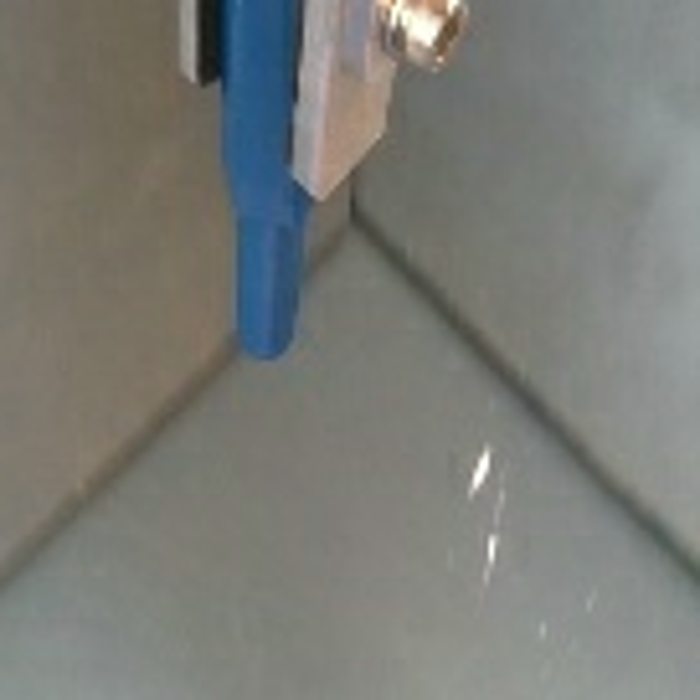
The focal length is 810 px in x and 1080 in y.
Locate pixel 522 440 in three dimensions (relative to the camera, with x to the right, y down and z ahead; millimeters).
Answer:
(81, 32, 408)

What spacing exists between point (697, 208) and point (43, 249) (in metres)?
0.287

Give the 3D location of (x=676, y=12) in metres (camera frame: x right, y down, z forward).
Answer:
(0.139, -0.109, 0.359)

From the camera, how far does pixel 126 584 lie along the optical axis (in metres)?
0.356

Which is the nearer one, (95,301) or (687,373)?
(95,301)

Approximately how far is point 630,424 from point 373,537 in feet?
0.408

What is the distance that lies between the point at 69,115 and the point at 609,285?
0.837 ft

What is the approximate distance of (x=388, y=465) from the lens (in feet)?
1.296

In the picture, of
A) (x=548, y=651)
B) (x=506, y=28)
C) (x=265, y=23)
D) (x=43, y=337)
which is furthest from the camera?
(x=506, y=28)

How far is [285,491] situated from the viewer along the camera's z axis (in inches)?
15.10

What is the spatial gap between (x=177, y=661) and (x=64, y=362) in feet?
0.358

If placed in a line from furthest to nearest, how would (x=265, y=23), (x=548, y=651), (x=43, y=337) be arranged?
(x=548, y=651) > (x=43, y=337) > (x=265, y=23)

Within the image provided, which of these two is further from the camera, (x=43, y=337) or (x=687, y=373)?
(x=687, y=373)

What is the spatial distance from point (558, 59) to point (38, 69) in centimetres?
24.0

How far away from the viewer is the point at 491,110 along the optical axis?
0.409 meters

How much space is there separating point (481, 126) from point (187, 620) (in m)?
0.227

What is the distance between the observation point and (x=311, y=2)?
0.118 meters

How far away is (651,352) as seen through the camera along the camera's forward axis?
1.279ft

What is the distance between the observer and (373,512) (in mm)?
384

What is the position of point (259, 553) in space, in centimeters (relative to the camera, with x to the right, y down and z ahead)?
(-4.1, 6.8, 36.9)

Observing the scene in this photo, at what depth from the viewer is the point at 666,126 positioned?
374 millimetres

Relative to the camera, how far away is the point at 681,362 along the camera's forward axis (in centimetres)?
38.5
